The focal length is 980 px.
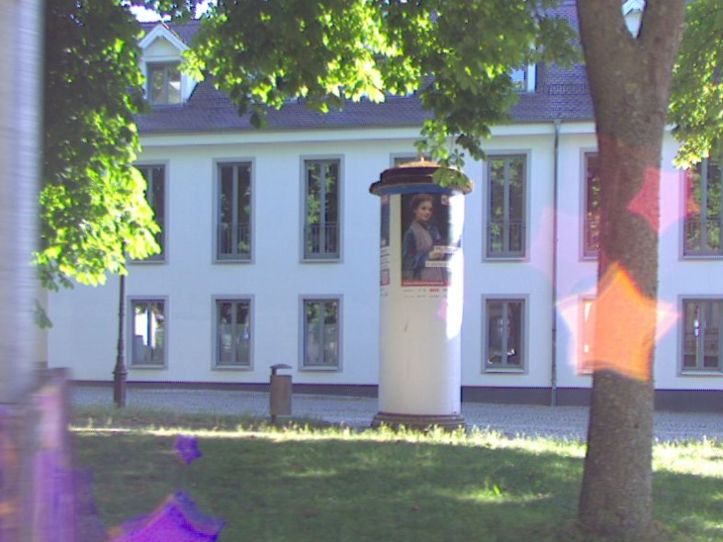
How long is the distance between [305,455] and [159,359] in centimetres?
1933

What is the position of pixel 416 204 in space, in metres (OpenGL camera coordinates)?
(0.86, 1.00, -15.80)

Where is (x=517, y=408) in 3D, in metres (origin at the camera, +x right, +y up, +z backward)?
(3.56, -3.05, -22.47)

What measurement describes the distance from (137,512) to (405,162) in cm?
1060

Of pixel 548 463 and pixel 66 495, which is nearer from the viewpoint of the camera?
pixel 66 495

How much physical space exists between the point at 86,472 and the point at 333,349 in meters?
19.9

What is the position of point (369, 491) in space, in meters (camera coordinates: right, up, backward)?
(0.06, -1.61, -7.36)

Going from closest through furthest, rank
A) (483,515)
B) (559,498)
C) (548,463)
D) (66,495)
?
(66,495) < (483,515) < (559,498) < (548,463)

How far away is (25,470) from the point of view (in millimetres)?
6948

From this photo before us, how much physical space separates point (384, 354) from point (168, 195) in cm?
1347

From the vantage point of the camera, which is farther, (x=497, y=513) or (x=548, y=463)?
(x=548, y=463)

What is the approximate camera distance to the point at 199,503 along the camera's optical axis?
6.39 meters

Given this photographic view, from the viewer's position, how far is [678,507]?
782cm

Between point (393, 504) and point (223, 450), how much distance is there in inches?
101

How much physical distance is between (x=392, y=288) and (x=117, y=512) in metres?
10.3

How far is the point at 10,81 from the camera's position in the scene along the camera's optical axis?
7.43 feet

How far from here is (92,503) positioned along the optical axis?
239 inches

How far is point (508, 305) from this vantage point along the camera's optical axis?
86.2 feet

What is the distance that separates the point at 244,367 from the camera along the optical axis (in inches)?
1063

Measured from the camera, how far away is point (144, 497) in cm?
643

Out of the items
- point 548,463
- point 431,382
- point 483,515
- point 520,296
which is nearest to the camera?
point 483,515

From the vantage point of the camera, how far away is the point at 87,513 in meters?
5.82

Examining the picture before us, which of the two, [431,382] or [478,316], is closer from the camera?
[431,382]
